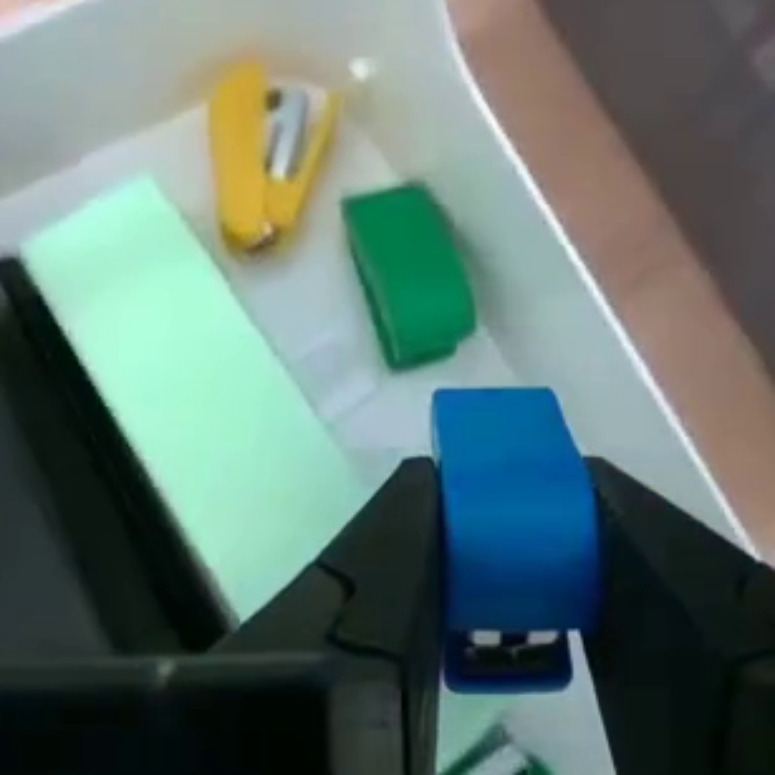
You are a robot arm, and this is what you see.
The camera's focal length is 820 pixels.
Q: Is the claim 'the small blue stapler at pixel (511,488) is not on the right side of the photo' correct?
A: no
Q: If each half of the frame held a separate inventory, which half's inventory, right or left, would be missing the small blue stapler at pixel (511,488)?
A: left
